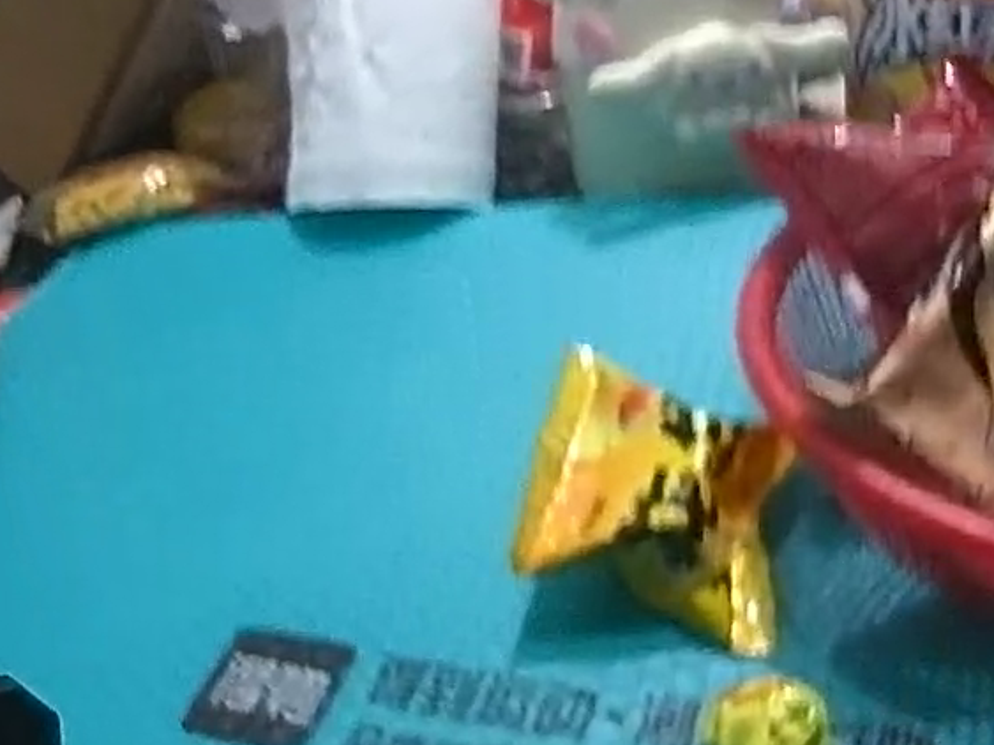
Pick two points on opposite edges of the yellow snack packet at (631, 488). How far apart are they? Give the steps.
Physical span ≈ 6.1 cm
Opposite edges: (533, 452), (760, 536)
Span in the image = √((760 − 533)² + (536 − 452)²) = 242 px
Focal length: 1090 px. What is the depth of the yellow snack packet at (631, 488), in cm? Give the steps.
Depth = focal length × physical span ÷ span in the image = 1090 × 6.1 ÷ 242 = 27.5 cm
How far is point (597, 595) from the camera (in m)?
0.283
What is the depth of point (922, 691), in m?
0.243
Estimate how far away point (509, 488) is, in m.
0.318
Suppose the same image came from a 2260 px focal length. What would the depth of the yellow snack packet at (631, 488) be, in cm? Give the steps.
Depth = focal length × physical span ÷ span in the image = 2260 × 6.1 ÷ 242 = 57.0 cm
